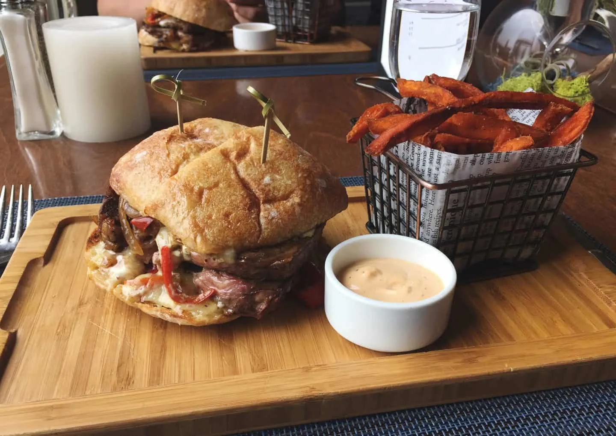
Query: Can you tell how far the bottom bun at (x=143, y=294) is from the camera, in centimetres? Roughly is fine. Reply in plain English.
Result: From where the picture was taken, the bottom bun at (x=143, y=294) is about 40 cm away.
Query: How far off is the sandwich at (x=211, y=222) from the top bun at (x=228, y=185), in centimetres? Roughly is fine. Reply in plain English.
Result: Going straight from the top bun at (x=228, y=185) to the sandwich at (x=211, y=222) covers 2 cm.
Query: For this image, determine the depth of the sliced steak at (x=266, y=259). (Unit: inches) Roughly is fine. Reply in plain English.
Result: The sliced steak at (x=266, y=259) has a depth from the camera of 15 in.
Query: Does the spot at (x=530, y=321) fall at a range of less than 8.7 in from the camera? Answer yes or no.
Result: No.
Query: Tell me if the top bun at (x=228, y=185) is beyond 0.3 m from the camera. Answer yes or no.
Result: Yes.
